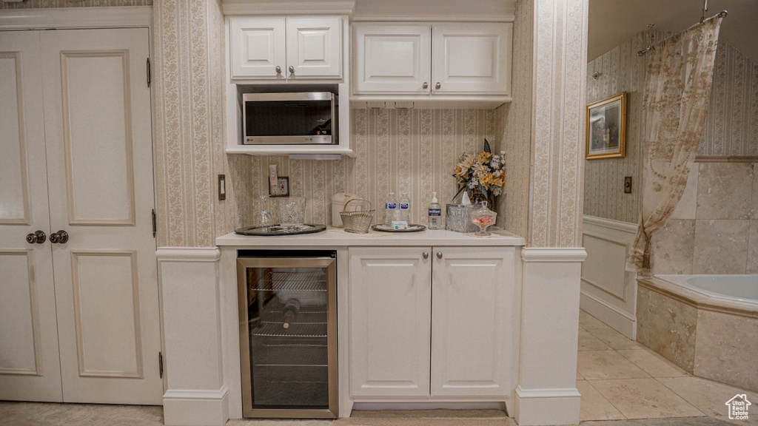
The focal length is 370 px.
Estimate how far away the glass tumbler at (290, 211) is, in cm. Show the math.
Opposite edges: (292, 196), (292, 229)
Actual size ≈ 20.7 cm
Size in pixels = 229 − 196 = 33 px
Depth = focal length × actual size ÷ size in pixels = 370 × 20.7 ÷ 33 = 232.1 cm
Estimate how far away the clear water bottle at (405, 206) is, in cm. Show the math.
Opposite edges: (406, 192), (407, 223)
Actual size ≈ 20.0 cm
Size in pixels = √((407 − 406)² + (223 − 192)²) = 31 px
Depth = focal length × actual size ÷ size in pixels = 370 × 20.0 ÷ 31 = 238.7 cm
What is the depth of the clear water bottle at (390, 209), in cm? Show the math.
Opposite edges: (391, 192), (390, 226)
Actual size ≈ 21.8 cm
Size in pixels = √((391 − 390)² + (226 − 192)²) = 34 px
Depth = focal length × actual size ÷ size in pixels = 370 × 21.8 ÷ 34 = 237.2 cm
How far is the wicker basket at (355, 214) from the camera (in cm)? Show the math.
Opposite edges: (339, 214), (373, 214)
Actual size ≈ 20.1 cm
Size in pixels = 373 − 339 = 34 px
Depth = focal length × actual size ÷ size in pixels = 370 × 20.1 ÷ 34 = 218.7 cm
